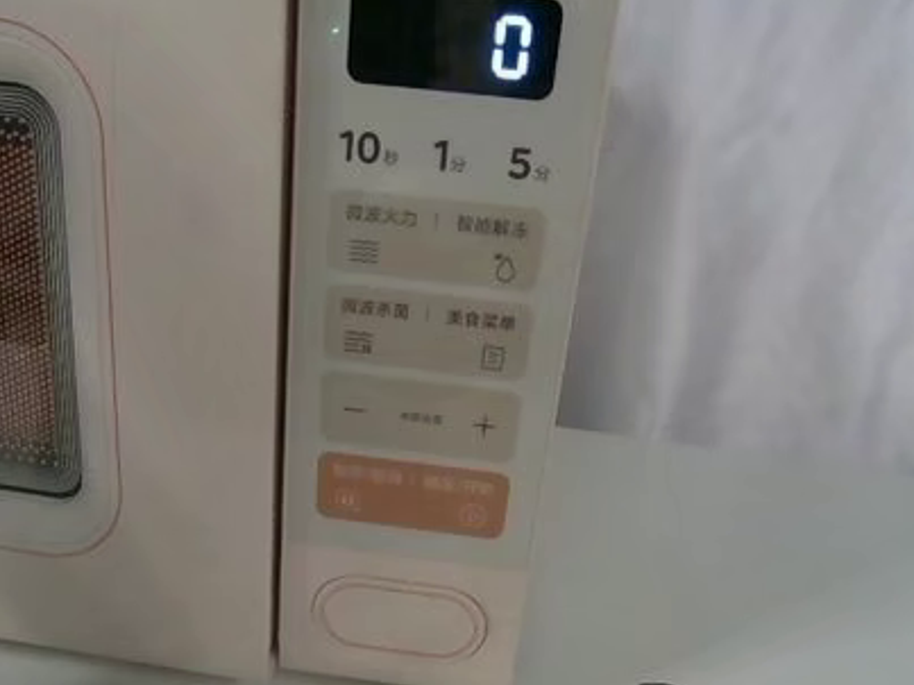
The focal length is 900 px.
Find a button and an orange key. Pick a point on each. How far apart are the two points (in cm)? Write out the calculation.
Button: at (400, 620), depth: about 29.5 cm
Orange key: at (400, 488), depth: about 27.5 cm
Offset in the image plane: about 4.5 cm
Depth offset = 29.5 - 27.5 = 2.0 cm
Total distance = sqrt(offset in the image plane^2 + depth offset^2) = sqrt(4.5^2 + 2.0^2) = 4.9 cm
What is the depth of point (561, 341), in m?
0.251
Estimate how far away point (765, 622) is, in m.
0.382
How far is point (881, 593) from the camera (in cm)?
41.0
